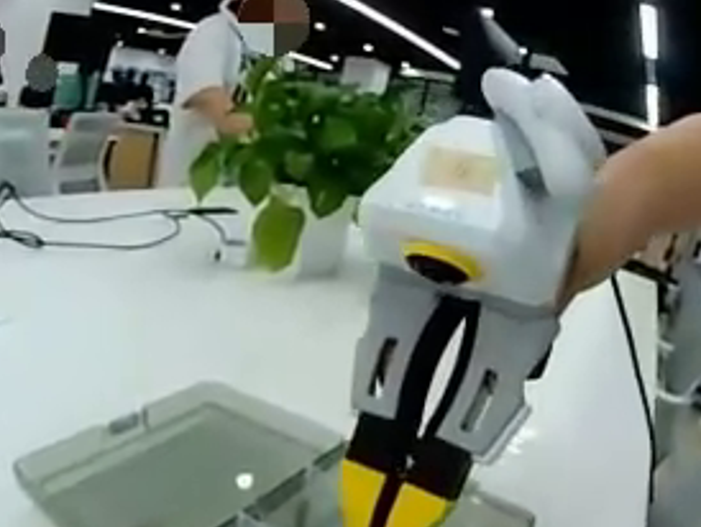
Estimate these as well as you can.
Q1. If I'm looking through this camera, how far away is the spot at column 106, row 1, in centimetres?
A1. 477.4

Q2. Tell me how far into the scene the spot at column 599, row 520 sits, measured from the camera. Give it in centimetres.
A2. 32.0

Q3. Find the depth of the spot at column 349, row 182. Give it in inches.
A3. 28.2

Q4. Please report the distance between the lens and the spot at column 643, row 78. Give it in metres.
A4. 4.861

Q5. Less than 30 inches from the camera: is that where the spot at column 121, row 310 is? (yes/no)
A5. Yes.

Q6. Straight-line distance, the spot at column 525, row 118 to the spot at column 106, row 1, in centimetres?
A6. 599.7

